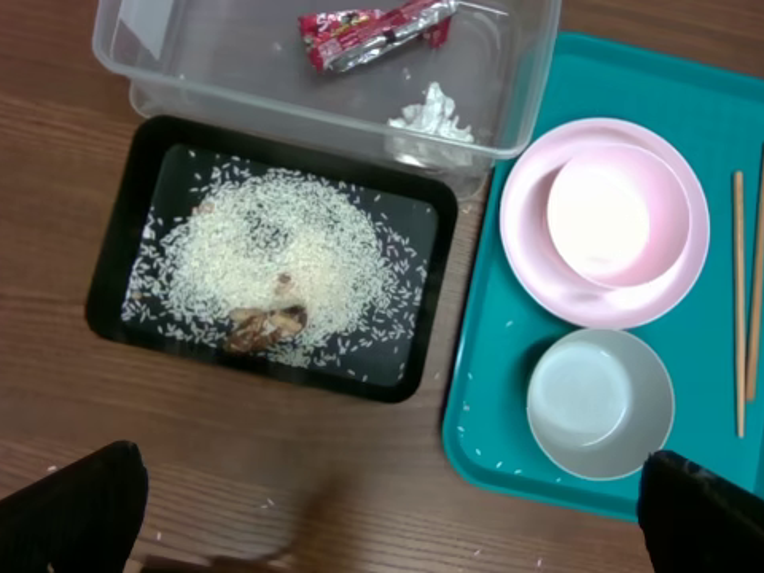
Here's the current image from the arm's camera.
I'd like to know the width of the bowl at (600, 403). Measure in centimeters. about 11.5 centimeters
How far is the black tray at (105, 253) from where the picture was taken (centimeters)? about 40.8 centimeters
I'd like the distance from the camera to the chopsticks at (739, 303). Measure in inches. about 18.2 inches
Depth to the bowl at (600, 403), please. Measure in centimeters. about 45.0 centimeters
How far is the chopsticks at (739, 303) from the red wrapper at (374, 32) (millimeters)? about 399 millimeters
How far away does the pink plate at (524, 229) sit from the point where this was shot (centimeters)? about 45.2 centimeters
